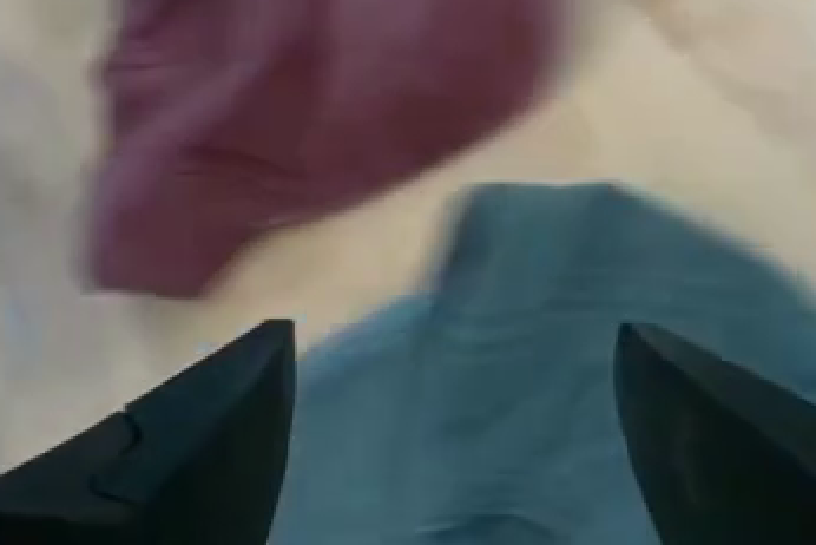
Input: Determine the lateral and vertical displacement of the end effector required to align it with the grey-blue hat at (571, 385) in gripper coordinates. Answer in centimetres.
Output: Right by 4.3 cm; down by 6.5 cm.
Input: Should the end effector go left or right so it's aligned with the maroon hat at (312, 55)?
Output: Left.
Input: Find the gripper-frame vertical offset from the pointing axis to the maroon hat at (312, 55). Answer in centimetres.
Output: Up by 2.4 cm.
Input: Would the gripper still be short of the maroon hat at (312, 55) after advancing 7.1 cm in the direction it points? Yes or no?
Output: Yes.
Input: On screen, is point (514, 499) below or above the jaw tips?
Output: Below.
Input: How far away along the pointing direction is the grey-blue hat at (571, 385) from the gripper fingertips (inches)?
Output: ~3.9 in.
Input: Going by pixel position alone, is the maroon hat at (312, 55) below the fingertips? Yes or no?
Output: No.
